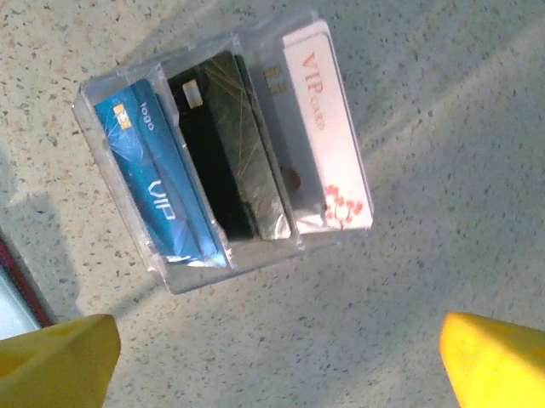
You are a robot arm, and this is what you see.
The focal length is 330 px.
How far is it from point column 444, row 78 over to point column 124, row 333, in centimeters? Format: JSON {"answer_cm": 26.5}
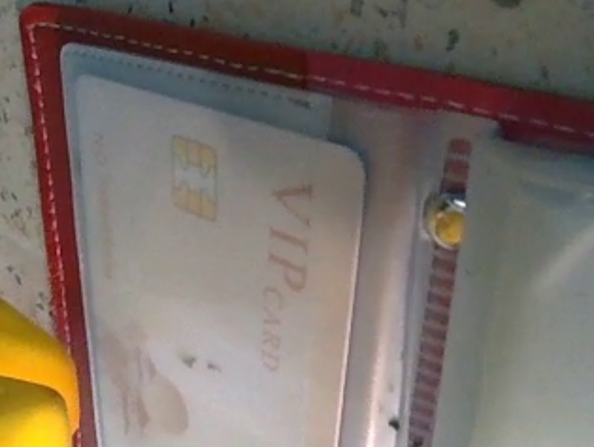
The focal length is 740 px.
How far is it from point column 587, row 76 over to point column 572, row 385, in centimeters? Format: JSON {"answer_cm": 3.3}
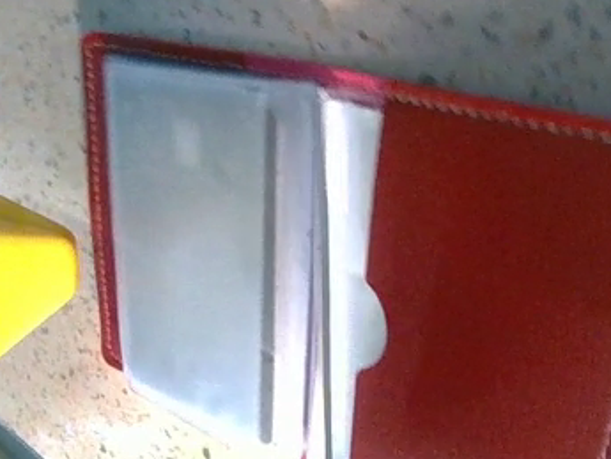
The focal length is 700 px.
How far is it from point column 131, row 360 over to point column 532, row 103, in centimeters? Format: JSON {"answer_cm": 13.8}
